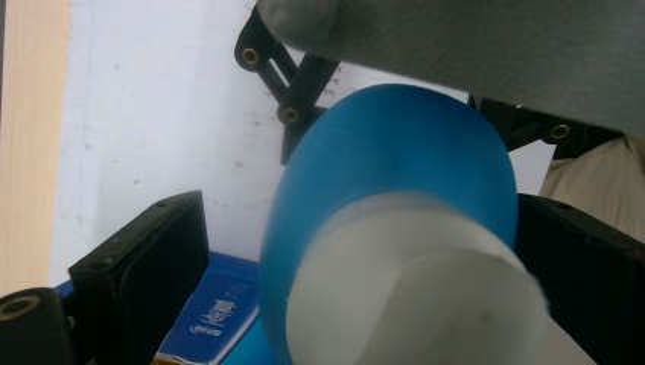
> please estimate depth for the point at (193, 227)
A) 91 mm
B) 50 mm
C) 28 mm
A
> I'd like the distance from the camera to the point at (146, 101).
A) 338 mm
B) 638 mm
A
> If you stretched a string from the point at (23, 57) straight to the point at (193, 227), how long would it be?
A) 187 mm
B) 41 mm
C) 400 mm
D) 87 mm
C
> Does the gap between the lens and the point at (26, 160) exceed 200 mm?
A) No
B) Yes
B
